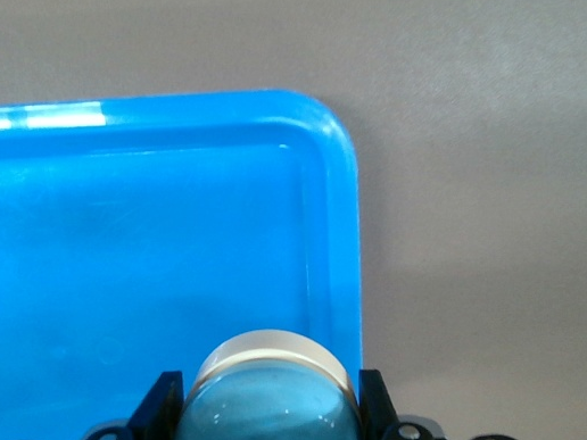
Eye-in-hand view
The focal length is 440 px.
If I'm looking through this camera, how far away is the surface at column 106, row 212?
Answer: 23.0 cm.
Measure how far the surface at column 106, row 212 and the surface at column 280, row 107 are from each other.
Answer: 10.9 cm.
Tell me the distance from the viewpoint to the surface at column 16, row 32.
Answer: 21.8 cm.
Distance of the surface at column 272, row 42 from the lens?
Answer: 21.6 cm.
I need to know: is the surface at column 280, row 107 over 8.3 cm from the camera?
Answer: Yes.
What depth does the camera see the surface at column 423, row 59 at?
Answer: 21.6 cm.
